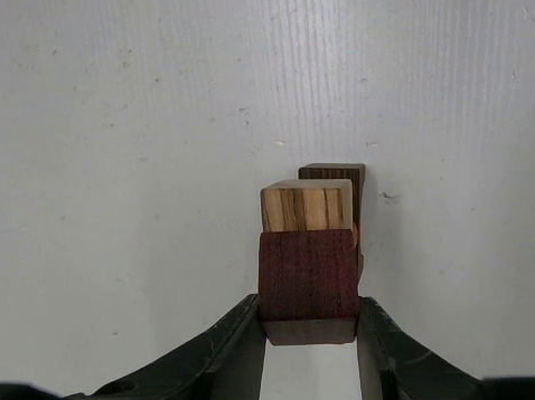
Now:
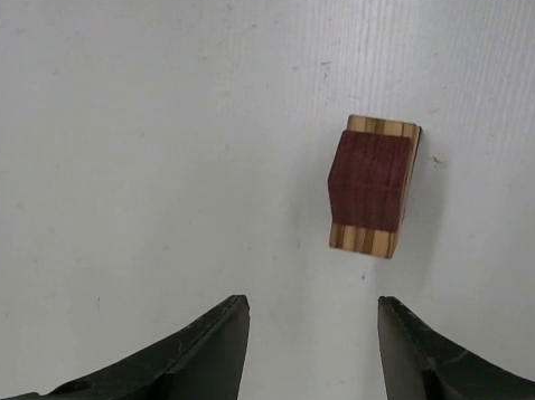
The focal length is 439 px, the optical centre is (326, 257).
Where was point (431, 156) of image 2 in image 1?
[380, 193]
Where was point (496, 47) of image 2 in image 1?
[429, 61]
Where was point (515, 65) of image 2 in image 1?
[454, 77]
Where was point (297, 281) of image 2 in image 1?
hidden
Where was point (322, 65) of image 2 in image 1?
[241, 111]
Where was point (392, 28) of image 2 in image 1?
[309, 58]
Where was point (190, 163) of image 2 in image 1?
[121, 239]
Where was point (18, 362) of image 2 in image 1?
out of view
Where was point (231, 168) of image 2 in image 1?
[165, 238]
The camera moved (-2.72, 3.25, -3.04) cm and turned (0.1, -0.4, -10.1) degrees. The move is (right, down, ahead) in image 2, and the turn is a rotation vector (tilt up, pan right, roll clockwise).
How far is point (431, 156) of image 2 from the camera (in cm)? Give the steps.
Match in image 1: (380, 193)
Lens distortion: small
With the camera's turn undone = (380, 193) rotated by (-0.1, 0.4, 10.1) degrees = (393, 204)
Parallax in y = 204 − 156 = 48 px
Pixels from centre = 204 − 257 = -53 px
Depth = (focal length × move down − pixels from centre × move ahead) ÷ parallax = (439 × 3.25 − (-53) × (-3.04)) ÷ 48 = (1426.75 − 161.12) ÷ 48 = 1265.63 ÷ 48 = 26.4 cm
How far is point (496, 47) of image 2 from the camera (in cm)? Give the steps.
Match in image 1: (429, 61)
Lens distortion: small
With the camera's turn undone = (429, 61) rotated by (-0.1, 0.4, 10.1) degrees = (465, 83)
Parallax in y = 83 − 47 = 36 px
Pixels from centre = 83 − 257 = -174 px
Depth = (focal length × move down − pixels from centre × move ahead) ÷ parallax = (439 × 3.25 − (-174) × (-3.04)) ÷ 36 = (1426.75 − 528.96) ÷ 36 = 897.79 ÷ 36 = 24.9 cm
